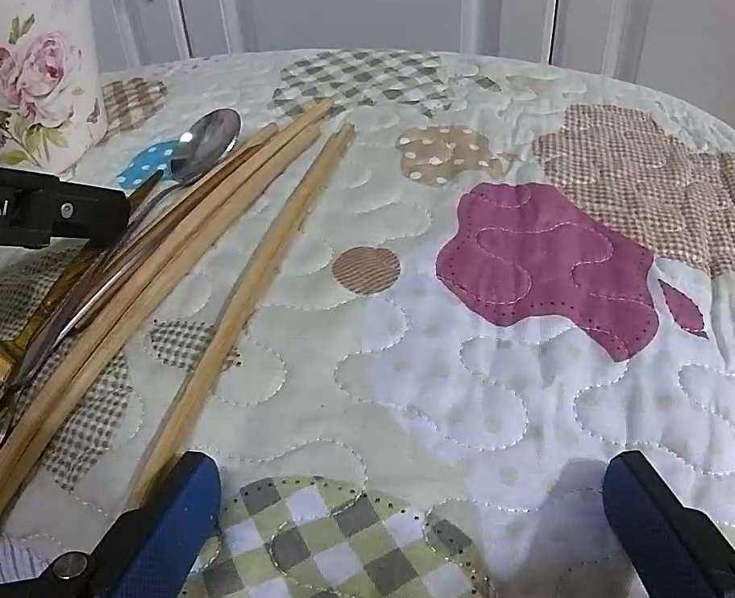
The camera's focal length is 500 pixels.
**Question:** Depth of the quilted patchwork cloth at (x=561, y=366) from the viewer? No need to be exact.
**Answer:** about 5 inches

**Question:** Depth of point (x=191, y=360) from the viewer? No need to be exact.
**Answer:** about 5 inches

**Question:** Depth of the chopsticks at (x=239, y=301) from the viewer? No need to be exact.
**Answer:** about 6 inches

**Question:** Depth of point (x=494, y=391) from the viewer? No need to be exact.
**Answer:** about 5 inches

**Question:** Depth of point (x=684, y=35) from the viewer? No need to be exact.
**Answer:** about 16 inches

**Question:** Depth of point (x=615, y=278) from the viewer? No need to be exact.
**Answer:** about 6 inches

